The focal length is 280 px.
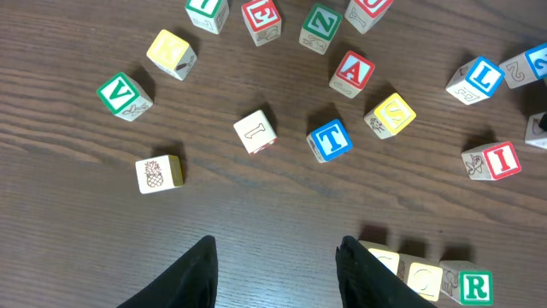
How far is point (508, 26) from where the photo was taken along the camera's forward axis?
11.75 inches

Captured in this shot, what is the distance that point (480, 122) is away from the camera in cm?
28.9

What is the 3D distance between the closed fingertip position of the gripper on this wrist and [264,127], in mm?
168

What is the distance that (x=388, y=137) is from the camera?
267 mm

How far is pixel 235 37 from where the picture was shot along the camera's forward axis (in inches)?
11.43

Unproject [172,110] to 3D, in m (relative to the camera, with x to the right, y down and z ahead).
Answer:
(-0.105, -0.044, 0.283)

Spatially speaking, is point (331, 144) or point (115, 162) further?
point (115, 162)

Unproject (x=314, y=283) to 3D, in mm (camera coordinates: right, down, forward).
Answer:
(39, 127, 273)

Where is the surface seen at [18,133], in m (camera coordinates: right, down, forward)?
(-0.260, -0.022, 0.277)

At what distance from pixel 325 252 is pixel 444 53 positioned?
24.5 centimetres

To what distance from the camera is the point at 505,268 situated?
0.913 ft

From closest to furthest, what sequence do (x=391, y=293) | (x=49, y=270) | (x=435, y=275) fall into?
(x=391, y=293) < (x=435, y=275) < (x=49, y=270)

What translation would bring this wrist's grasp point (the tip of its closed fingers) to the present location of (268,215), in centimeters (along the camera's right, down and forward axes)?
(-0.6, 2.7, 18.2)

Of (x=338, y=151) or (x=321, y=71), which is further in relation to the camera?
(x=321, y=71)

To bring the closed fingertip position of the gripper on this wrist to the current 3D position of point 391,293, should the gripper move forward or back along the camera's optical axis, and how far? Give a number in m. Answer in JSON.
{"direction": "back", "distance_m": 0.036}

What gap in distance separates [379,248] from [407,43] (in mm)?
213

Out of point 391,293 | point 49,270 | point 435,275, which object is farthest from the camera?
point 49,270

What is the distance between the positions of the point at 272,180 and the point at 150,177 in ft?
0.370

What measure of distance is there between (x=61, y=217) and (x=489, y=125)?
1.467 feet

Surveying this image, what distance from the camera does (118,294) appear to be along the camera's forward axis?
0.268 m

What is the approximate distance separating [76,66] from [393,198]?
353mm

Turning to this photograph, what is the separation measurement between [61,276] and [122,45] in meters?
0.238

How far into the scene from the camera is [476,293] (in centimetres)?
24.6

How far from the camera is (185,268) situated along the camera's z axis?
0.070 metres

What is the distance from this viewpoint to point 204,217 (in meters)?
0.275

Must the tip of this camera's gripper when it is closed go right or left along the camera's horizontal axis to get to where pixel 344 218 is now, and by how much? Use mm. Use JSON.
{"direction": "right", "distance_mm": 70}

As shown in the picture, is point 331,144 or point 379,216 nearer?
point 331,144
